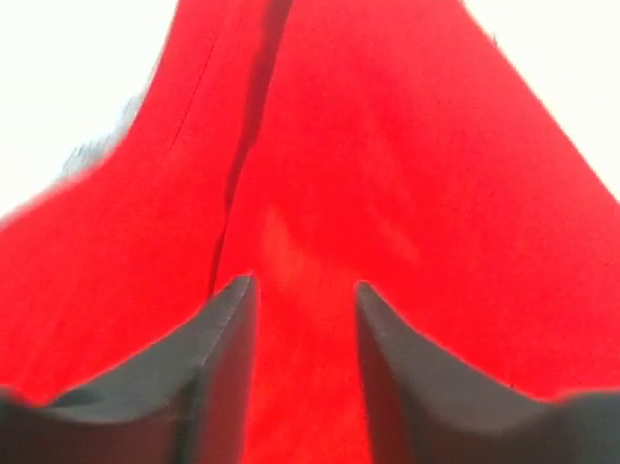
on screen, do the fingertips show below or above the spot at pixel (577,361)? Above
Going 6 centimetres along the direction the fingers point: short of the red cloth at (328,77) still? Yep
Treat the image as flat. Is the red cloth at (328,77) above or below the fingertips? Above
